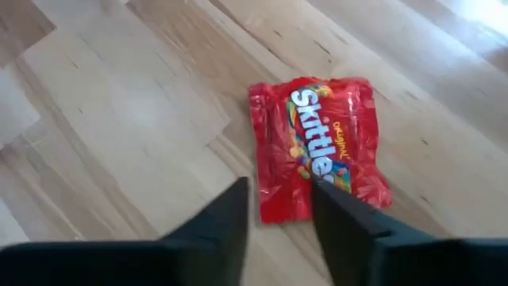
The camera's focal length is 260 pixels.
> Advance the TCP 2.3 in along its approach direction: would it remain short of the red candy packet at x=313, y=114? True or false?
false
> how far should the hand go to the side and up or down to be in front of the red candy packet
right: 0.7 in, up: 0.8 in
